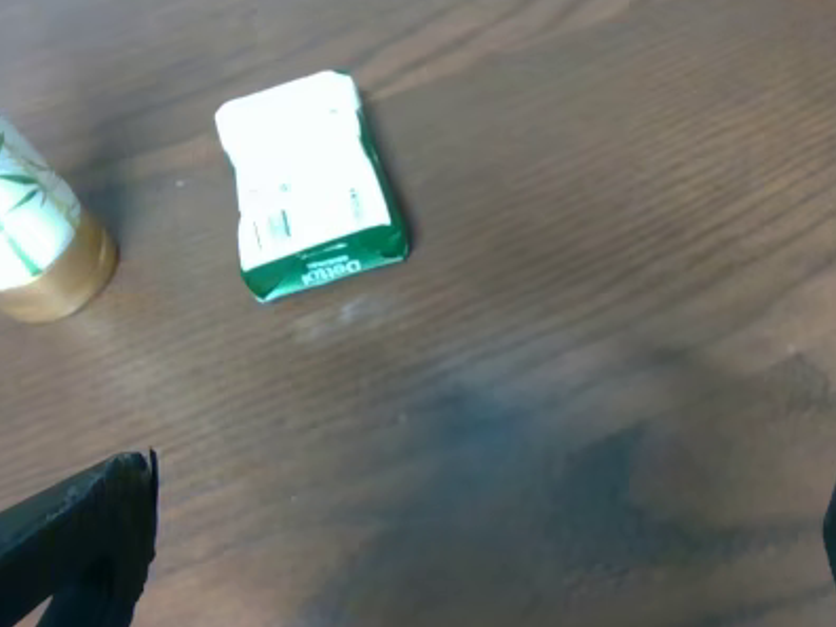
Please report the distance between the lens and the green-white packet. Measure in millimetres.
The green-white packet sits about 233 millimetres away.

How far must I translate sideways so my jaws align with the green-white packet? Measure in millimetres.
Maybe 57 millimetres left.

